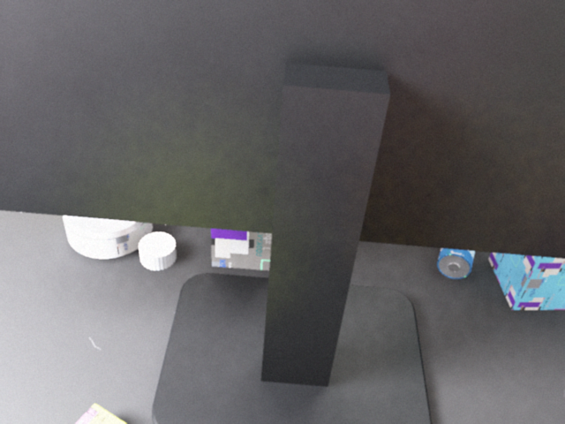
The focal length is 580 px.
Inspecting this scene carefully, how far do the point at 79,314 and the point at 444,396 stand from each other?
1.075 feet

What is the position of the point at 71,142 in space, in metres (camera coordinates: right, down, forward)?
(-0.131, -0.043, 0.362)

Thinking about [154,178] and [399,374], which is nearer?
[154,178]

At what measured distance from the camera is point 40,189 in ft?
1.27

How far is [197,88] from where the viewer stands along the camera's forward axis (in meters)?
0.33

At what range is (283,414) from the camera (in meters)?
0.46

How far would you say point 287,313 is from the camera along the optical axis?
0.42m

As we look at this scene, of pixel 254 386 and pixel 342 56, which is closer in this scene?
pixel 342 56

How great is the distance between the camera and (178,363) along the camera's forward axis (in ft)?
1.58

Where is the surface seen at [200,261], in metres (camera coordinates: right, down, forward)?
(-0.082, 0.049, 0.586)

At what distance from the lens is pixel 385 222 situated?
0.39 metres

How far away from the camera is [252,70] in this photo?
0.32 m

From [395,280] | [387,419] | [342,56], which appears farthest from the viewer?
[395,280]

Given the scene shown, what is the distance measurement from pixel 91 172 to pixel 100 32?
0.10m

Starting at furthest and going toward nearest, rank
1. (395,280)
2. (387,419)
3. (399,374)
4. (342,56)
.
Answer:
(395,280) > (399,374) > (387,419) > (342,56)

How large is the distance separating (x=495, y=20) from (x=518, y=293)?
0.33m

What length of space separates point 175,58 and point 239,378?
0.27 m

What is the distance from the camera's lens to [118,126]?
0.35 meters

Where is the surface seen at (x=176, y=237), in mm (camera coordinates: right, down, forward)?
(-111, 26, 609)

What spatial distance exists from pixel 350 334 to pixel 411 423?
9.3 centimetres

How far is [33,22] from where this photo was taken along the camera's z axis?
312mm

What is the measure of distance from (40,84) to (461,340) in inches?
16.09
